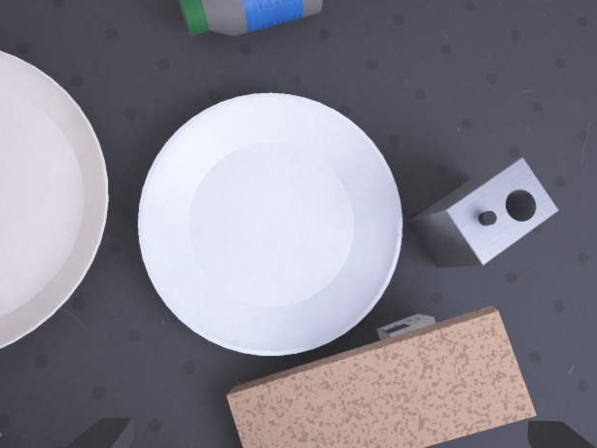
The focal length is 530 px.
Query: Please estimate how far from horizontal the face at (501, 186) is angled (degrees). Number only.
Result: 0
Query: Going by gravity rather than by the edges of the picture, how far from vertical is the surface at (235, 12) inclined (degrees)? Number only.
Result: 43
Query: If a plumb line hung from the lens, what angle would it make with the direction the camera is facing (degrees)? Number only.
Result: 9
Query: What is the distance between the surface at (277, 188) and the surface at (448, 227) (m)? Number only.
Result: 0.124
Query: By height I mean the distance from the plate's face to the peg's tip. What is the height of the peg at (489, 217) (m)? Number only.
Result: 0.006
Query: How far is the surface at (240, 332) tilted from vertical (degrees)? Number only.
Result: 59
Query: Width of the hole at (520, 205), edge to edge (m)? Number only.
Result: 0.020
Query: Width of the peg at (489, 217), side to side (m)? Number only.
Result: 0.009
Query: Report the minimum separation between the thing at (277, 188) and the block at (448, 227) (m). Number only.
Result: 0.010
